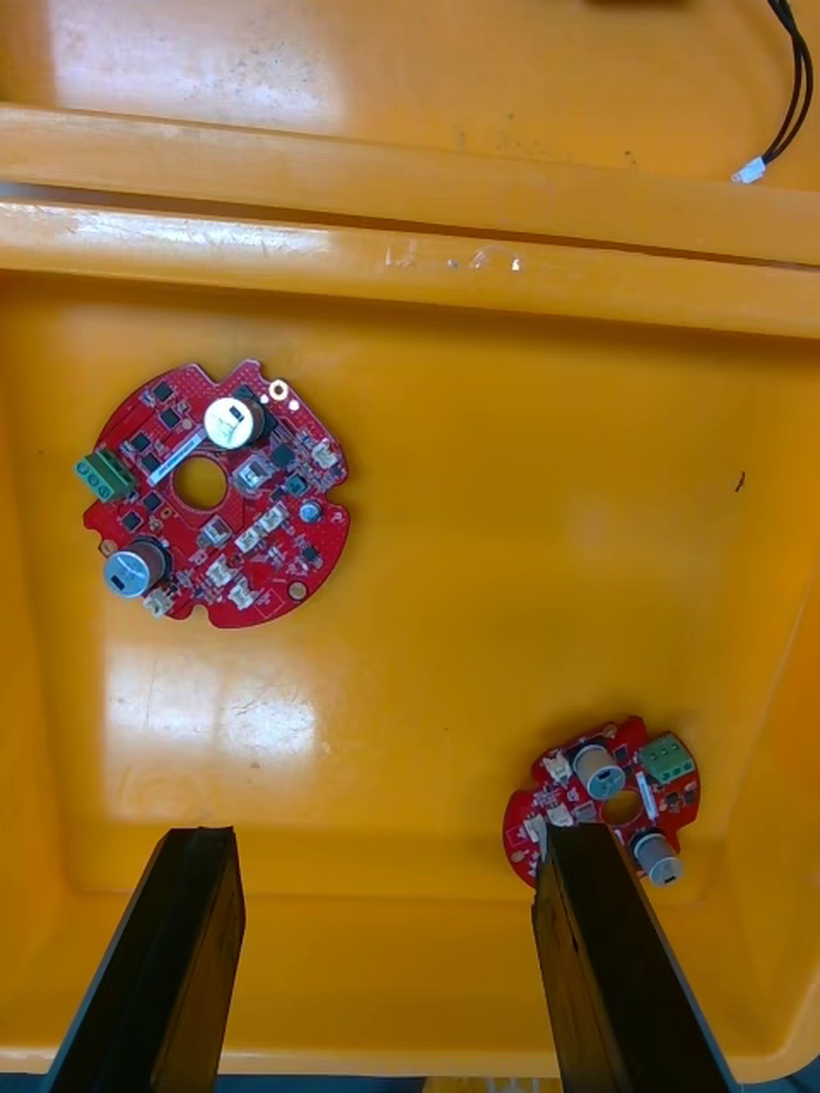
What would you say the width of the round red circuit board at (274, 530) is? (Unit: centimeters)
About 9.1 cm, judging by the image.

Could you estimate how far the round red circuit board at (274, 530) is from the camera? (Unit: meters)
Somewhere near 0.234 m.

